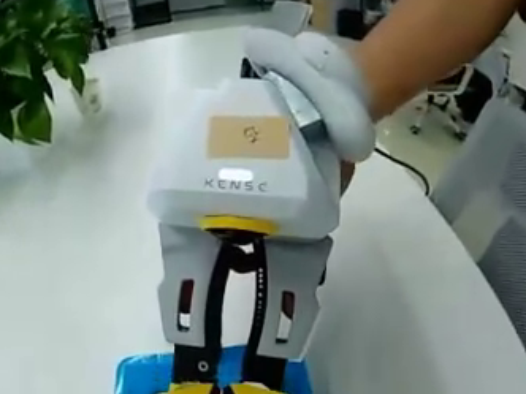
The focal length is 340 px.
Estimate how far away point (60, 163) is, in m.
0.539
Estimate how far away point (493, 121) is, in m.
0.272
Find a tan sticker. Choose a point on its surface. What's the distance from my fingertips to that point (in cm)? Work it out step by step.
Where the fingertips would meet: at (228, 391), depth ~ 11.6 cm
Tan sticker: at (235, 136), depth ~ 10.0 cm
Ahead = object depth - fingertip depth = 10.0 - 11.6 = -1.6 cm
Right of the fingertips ~ 0.1 cm
Down from the fingertips ~ -8.9 cm
Distance = sqrt(ahead**2 + right**2 + down**2) = sqrt((-1.6)**2 + 0.1**2 + (-8.9)**2) = 9.0 cm
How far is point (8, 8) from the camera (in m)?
0.382
